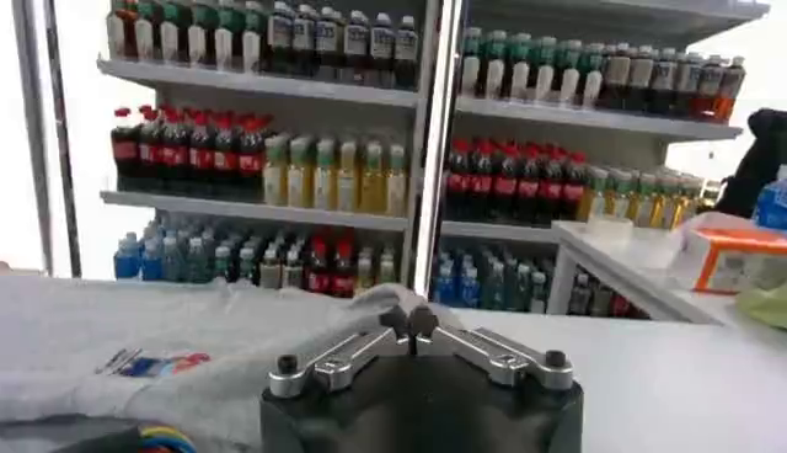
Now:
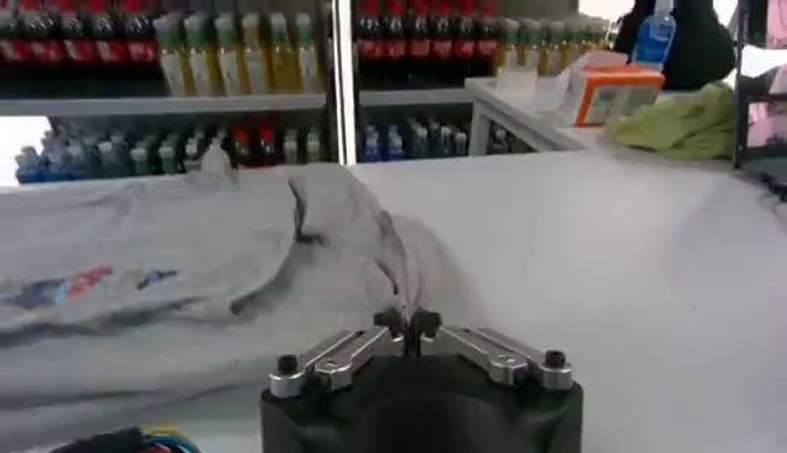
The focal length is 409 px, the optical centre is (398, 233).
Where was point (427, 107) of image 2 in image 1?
[506, 242]
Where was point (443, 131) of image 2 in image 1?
[520, 268]
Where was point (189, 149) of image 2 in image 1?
[268, 254]
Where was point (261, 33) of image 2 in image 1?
[356, 158]
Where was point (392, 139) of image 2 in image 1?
[467, 270]
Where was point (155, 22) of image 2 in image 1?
[266, 140]
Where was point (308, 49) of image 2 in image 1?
[397, 176]
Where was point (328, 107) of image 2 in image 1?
[407, 231]
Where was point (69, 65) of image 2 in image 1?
[188, 169]
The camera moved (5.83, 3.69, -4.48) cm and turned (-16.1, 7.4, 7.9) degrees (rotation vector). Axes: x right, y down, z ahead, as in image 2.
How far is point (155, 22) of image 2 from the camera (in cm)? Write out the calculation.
Match in image 1: (266, 140)
Lens distortion: small
With the camera's turn undone = (266, 140) rotated by (16.1, -7.4, -7.9) degrees = (163, 25)
Parallax in x = 163 - 155 = 8 px, too small to triangulate
Depth by eye ≈ 105.0 cm
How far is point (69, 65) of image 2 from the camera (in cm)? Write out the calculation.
Match in image 1: (188, 169)
Lens distortion: small
With the camera's turn undone = (188, 169) rotated by (16.1, -7.4, -7.9) degrees = (77, 71)
Parallax in x = 77 - 69 = 8 px, too small to triangulate
Depth by eye ≈ 104.5 cm
